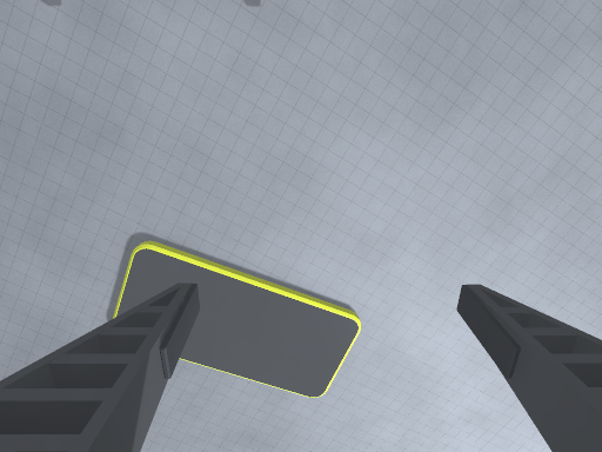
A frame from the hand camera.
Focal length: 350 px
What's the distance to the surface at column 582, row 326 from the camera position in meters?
roughly 0.23 m
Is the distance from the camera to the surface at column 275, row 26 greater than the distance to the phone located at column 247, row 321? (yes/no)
no
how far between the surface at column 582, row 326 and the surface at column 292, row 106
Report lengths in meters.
roughly 0.24 m
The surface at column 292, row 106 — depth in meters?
roughly 0.18 m
